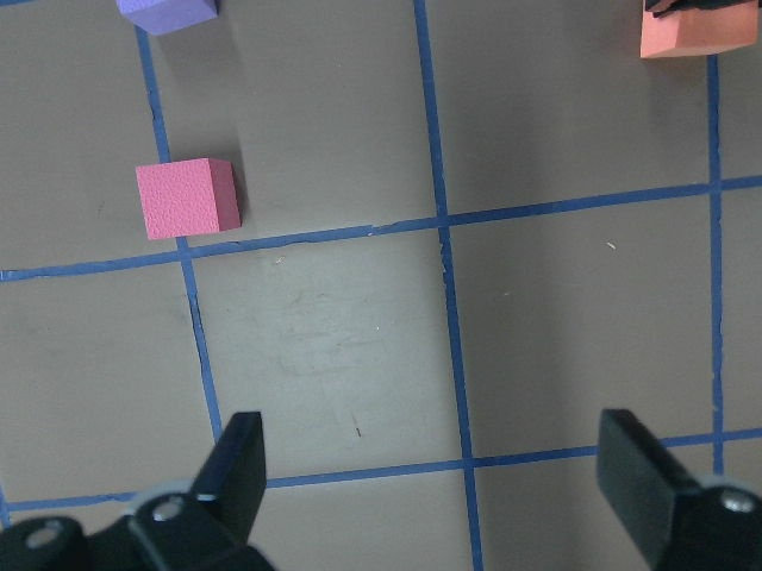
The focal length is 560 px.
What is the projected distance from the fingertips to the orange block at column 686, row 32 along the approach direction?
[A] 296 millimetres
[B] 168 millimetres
A
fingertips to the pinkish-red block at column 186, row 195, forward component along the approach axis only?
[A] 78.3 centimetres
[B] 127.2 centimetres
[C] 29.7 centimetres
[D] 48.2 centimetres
C
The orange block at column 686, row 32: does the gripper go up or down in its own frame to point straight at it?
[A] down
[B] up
B
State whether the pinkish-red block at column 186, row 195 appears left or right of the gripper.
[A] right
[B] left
B
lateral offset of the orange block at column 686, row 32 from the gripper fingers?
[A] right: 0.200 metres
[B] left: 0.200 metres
A
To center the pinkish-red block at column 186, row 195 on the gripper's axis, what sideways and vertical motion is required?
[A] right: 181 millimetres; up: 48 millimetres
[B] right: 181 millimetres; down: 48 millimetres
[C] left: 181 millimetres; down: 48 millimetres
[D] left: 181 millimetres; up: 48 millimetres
D
